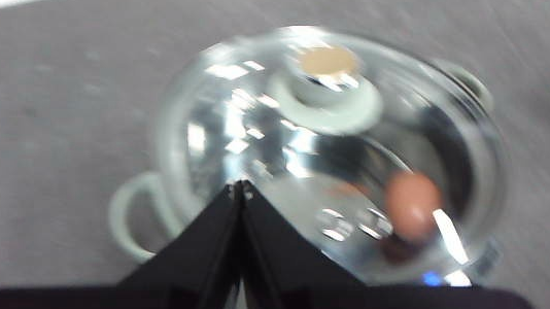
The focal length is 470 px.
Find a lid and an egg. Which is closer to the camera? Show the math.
Lid: at (368, 146), depth ≈ 40.0 cm
Egg: at (413, 196), depth ≈ 34.0 cm
Compare the depths: 34.0 < 40.0
Closer: egg
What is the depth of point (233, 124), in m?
0.404
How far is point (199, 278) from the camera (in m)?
0.080
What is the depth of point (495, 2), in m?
0.696
